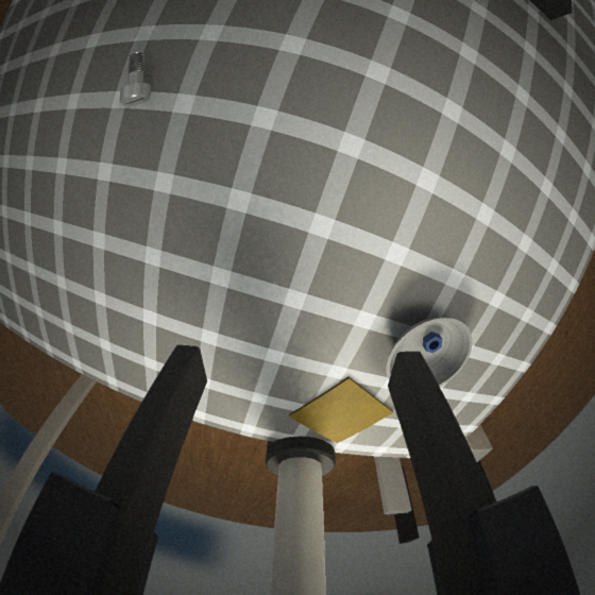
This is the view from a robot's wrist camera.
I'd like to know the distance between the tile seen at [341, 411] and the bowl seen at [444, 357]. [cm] 11.9 centimeters
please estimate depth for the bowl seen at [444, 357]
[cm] 21.9 centimeters
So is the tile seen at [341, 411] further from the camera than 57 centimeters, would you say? no
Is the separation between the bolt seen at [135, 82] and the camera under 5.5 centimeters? no
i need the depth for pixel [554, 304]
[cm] 20.0 centimeters
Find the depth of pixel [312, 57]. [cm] 12.4 centimeters
